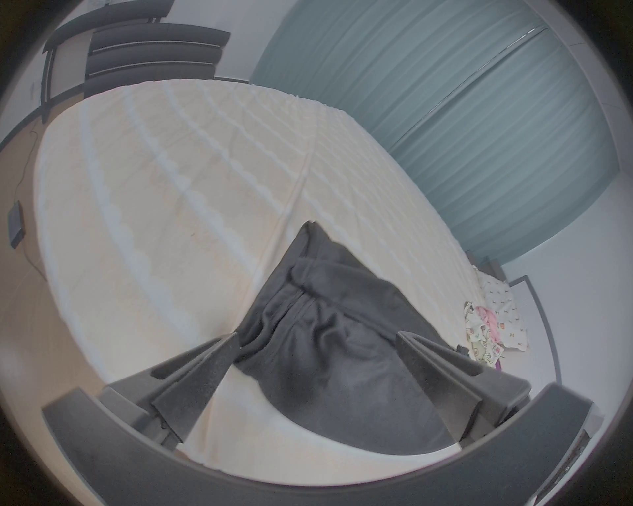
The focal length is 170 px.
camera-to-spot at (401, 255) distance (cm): 34
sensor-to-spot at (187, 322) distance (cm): 10
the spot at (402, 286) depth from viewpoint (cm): 29
